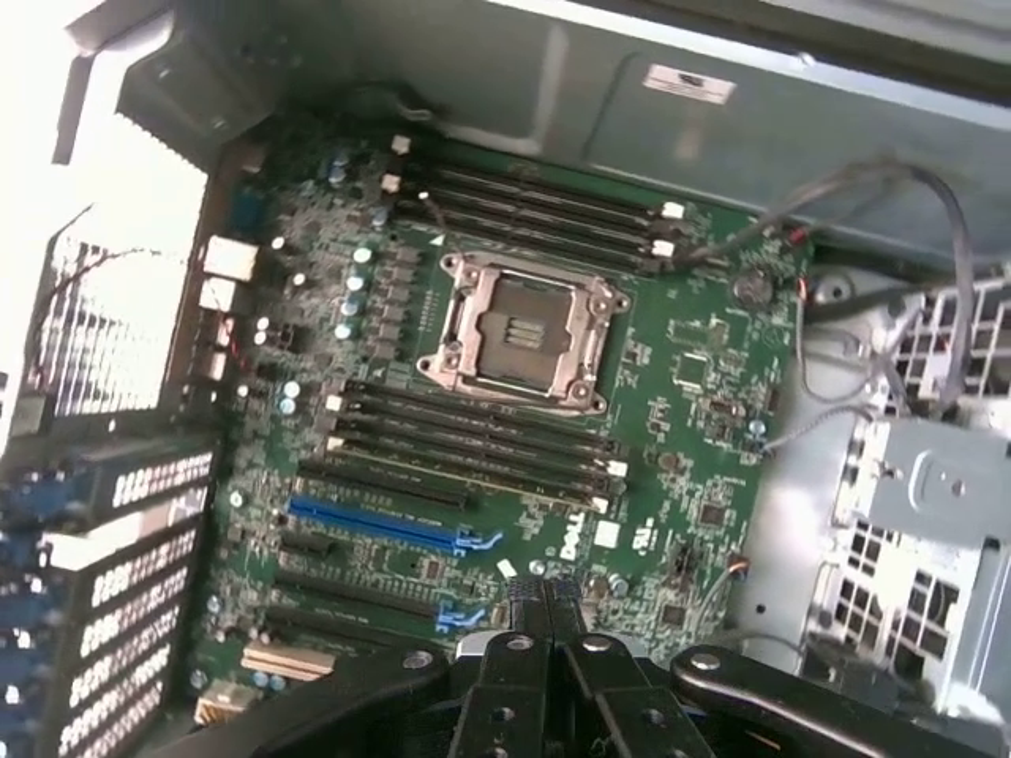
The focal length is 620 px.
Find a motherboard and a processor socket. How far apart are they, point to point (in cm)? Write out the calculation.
Motherboard: pixel (493, 390), depth ≈ 33.5 cm
Processor socket: pixel (525, 330), depth ≈ 33.5 cm
Difference across the image ≈ 3.6 cm
Depth difference = 33.5 − 33.5 = 0.0 cm
Total distance = √(difference across the image² + depth difference²) = √(3.6² + 0.0²) = 3.6 cm
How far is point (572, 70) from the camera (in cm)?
24.0
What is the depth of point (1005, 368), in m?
0.278
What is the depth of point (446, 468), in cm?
32.9
